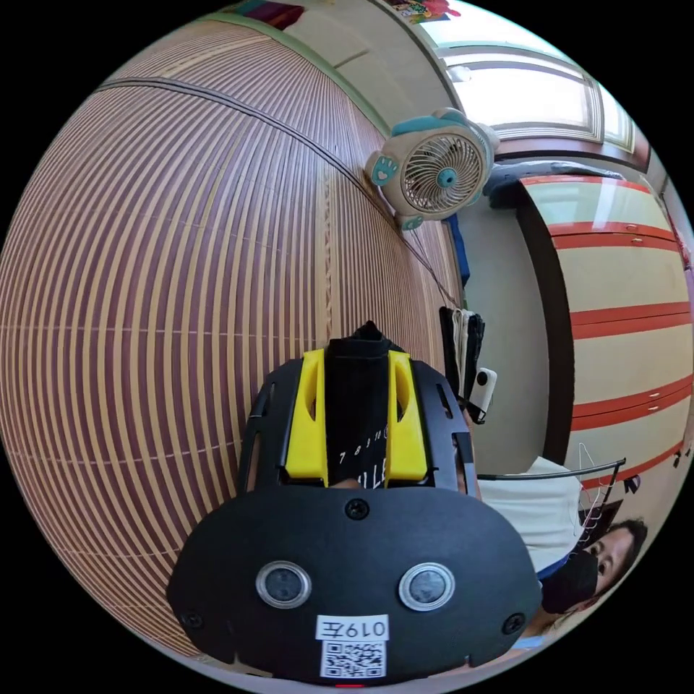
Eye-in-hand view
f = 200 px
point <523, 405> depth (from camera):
143 cm
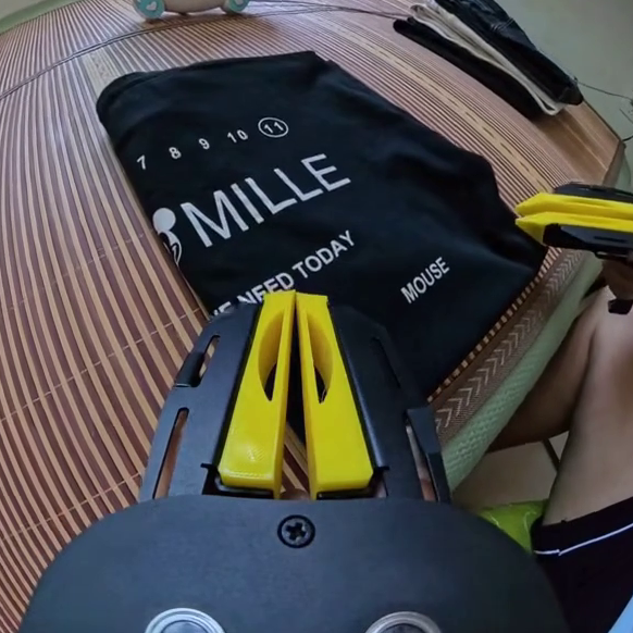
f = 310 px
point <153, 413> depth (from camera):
20 cm
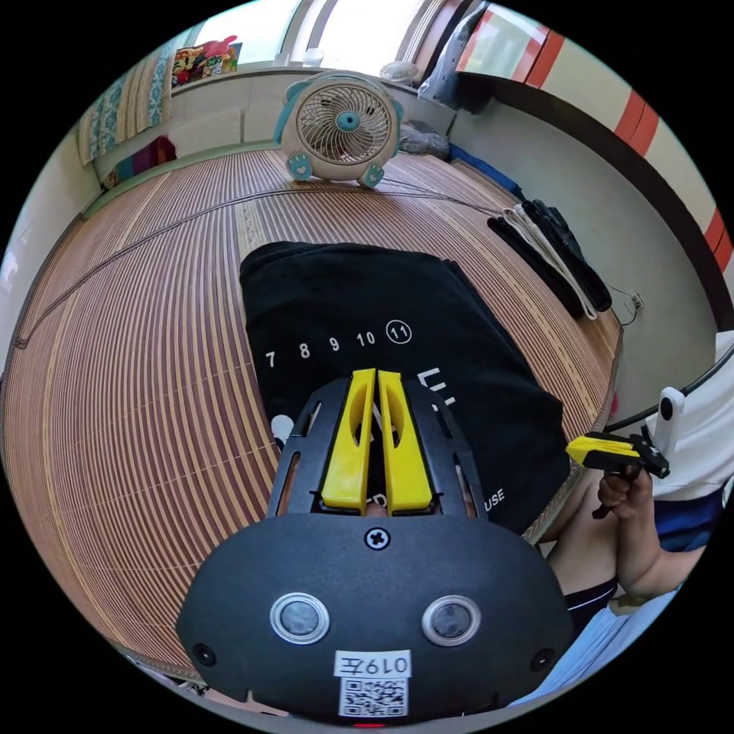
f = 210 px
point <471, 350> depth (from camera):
28 cm
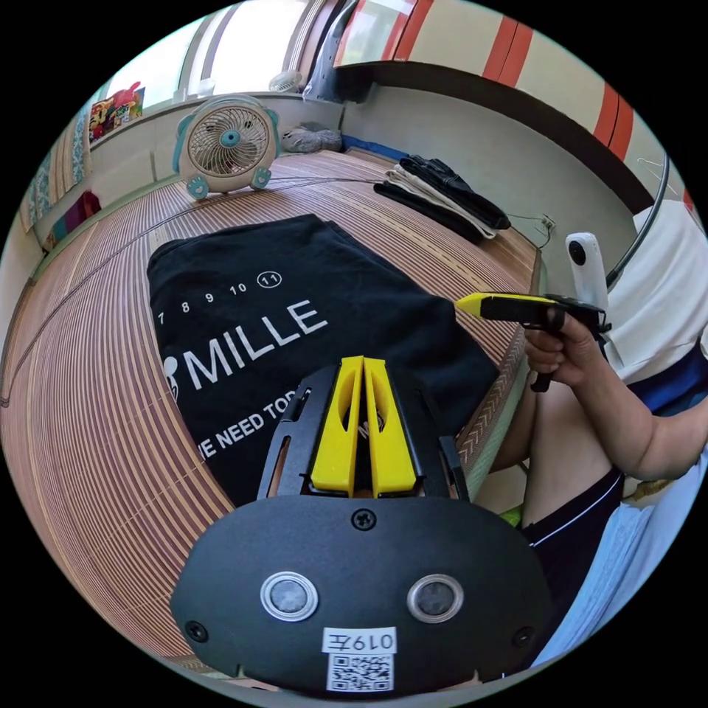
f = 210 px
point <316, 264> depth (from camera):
30 cm
